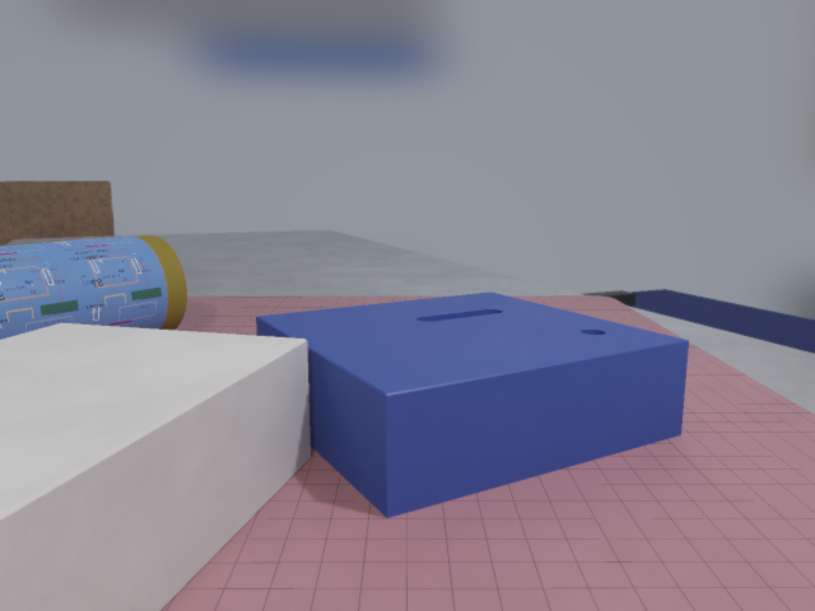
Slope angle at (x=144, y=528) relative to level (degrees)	90
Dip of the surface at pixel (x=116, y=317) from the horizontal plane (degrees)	73
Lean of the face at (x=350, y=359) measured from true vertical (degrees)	90
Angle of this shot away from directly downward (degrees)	79
